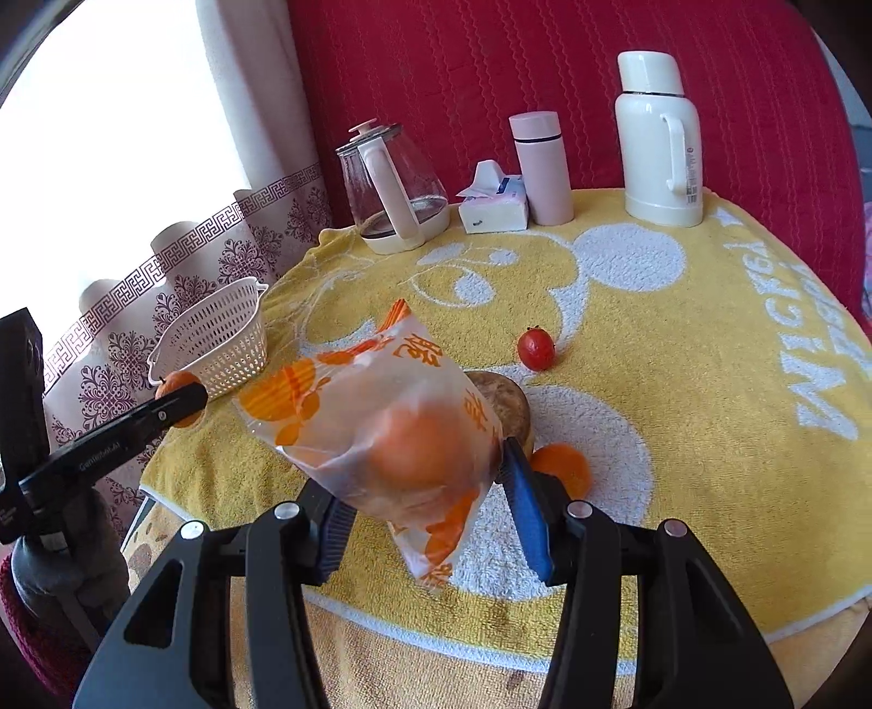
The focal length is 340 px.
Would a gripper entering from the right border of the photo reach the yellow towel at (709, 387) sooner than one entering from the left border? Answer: yes
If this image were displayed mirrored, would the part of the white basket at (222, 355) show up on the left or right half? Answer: right
